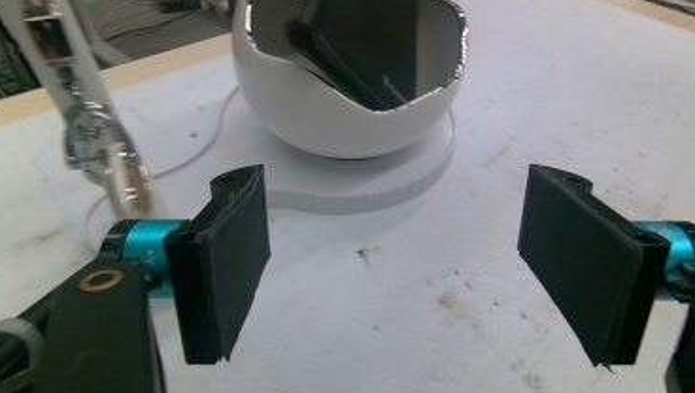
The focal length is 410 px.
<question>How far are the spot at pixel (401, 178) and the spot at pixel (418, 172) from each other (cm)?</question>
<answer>1.3 cm.</answer>
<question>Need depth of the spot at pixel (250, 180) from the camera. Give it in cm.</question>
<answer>9.6 cm.</answer>
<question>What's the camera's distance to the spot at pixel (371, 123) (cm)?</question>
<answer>20.6 cm.</answer>
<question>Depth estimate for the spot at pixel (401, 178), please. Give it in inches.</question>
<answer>9.9 in.</answer>
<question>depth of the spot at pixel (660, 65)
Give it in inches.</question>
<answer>15.4 in.</answer>
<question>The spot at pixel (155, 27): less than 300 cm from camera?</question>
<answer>Yes.</answer>
